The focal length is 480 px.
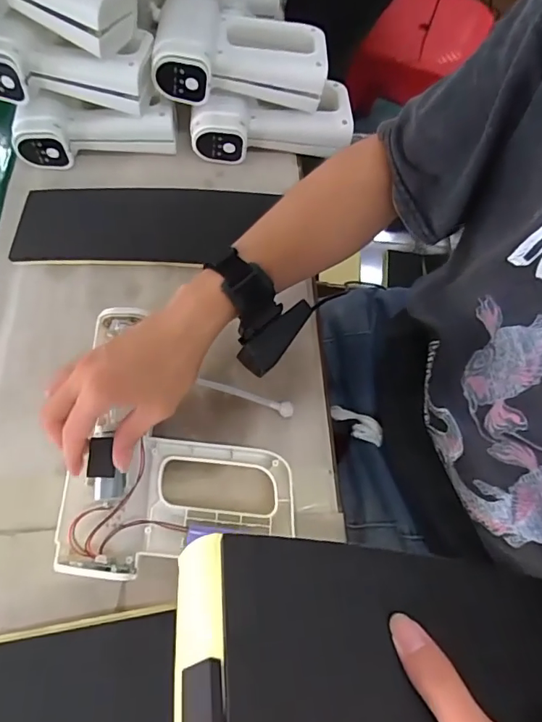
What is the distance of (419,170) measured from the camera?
1.214 ft

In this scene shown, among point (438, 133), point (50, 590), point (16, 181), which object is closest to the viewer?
point (438, 133)

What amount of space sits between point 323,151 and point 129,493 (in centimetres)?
41.8

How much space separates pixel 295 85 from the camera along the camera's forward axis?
47.5cm

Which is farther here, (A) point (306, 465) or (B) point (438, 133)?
(A) point (306, 465)

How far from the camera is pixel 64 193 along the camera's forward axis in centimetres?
51.6

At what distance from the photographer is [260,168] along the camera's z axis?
1.787 ft

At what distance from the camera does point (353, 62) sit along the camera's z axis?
99.1 cm

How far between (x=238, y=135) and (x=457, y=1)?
0.855 metres

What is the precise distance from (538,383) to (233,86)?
0.405m

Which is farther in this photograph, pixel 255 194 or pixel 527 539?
pixel 255 194

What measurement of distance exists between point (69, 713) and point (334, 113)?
580 mm

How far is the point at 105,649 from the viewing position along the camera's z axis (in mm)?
379

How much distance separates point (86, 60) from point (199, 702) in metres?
0.518

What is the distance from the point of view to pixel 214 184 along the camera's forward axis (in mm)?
520

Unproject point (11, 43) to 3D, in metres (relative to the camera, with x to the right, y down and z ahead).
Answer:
(-0.259, -0.317, 0.426)

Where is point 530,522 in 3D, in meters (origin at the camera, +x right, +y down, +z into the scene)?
(0.193, 0.117, 0.396)

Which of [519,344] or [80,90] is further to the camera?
[80,90]

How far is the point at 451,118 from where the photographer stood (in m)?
0.319

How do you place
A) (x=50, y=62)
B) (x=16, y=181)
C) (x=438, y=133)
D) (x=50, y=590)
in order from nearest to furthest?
(x=438, y=133) → (x=50, y=590) → (x=50, y=62) → (x=16, y=181)

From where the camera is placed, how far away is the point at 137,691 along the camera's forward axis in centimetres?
37.3

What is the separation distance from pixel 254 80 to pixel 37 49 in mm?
224

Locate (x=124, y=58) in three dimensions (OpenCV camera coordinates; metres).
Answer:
(-0.149, -0.306, 0.441)
